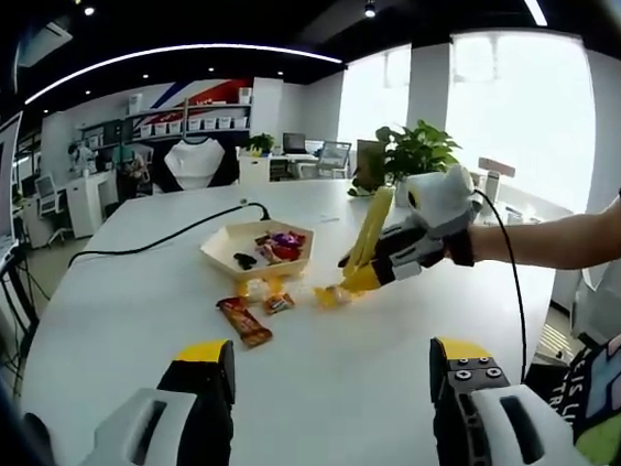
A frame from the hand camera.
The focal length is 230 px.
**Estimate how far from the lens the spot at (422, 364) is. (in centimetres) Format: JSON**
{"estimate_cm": 20.1}

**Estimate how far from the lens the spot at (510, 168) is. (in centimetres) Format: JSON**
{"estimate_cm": 111.9}

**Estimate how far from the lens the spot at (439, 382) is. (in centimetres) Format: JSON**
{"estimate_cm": 7.0}

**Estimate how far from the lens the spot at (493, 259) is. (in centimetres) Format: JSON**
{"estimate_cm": 24.0}

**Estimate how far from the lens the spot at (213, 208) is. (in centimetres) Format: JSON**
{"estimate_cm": 70.0}

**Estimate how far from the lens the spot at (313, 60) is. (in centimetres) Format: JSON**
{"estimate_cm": 361.6}

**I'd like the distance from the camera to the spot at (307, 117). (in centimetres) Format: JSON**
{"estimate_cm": 481.0}

